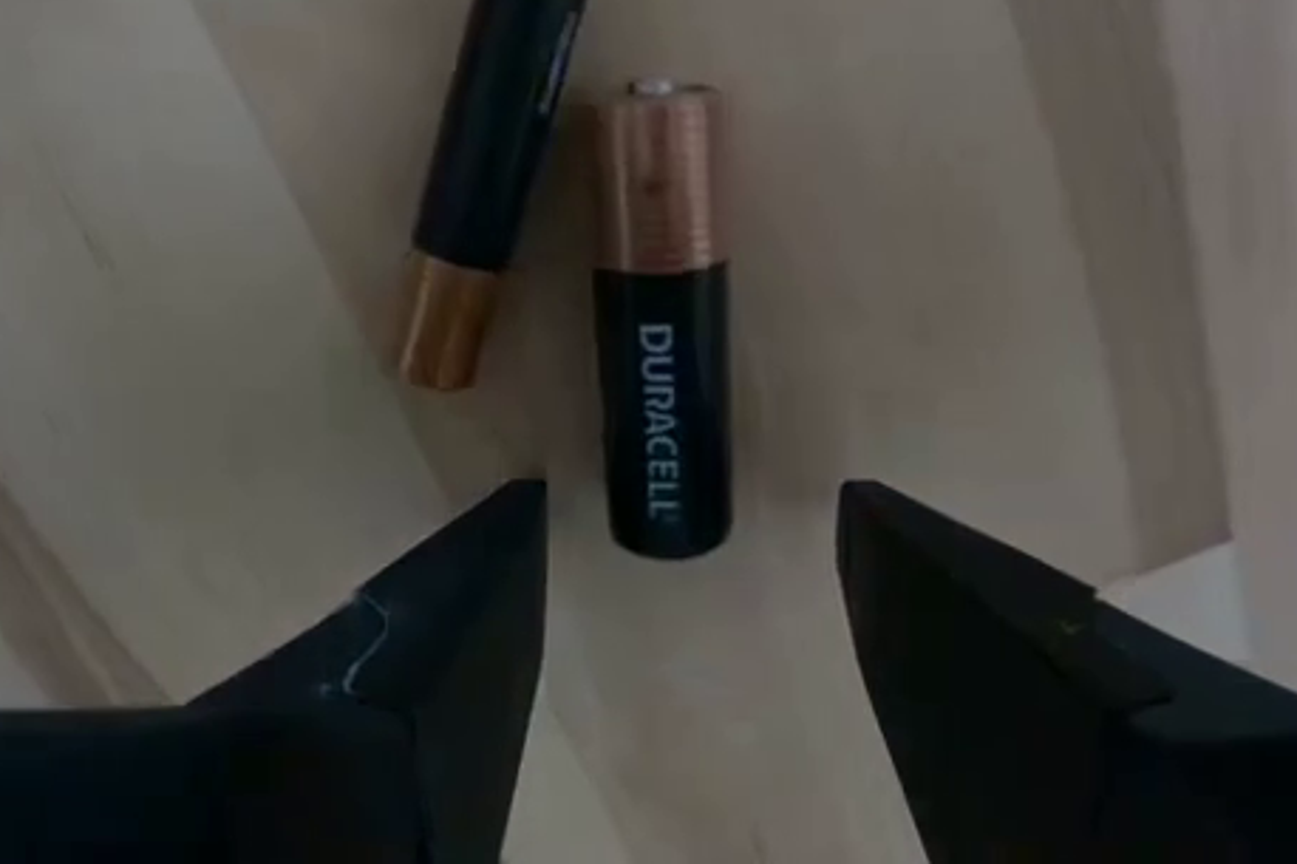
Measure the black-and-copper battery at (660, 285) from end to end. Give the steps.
Real size ~ 4.9 cm
Edges: (656, 80), (667, 556)
Apparent size = sqrt((667 - 656)**2 + (556 - 80)**2) = 476 px
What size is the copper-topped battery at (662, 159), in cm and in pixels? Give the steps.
Real size ~ 1.8 cm
Edges: (662, 80), (662, 273)
Apparent size = 273 - 80 = 193 px
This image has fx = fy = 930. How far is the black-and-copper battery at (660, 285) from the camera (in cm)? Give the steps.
Distance = focal length * real size / apparent size = 930 * 4.9 / 476 = 9.6 cm
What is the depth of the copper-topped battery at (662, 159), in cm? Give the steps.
Distance = focal length * real size / apparent size = 930 * 1.8 / 193 = 8.7 cm
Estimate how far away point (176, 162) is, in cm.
9.3
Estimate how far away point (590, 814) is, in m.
0.127
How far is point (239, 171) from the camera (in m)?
0.094
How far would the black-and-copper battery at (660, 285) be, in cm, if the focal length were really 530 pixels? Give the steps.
Distance = focal length * real size / apparent size = 530 * 4.9 / 476 = 5.5 cm
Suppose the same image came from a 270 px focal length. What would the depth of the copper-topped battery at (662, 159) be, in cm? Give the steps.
Distance = focal length * real size / apparent size = 270 * 1.8 / 193 = 2.5 cm
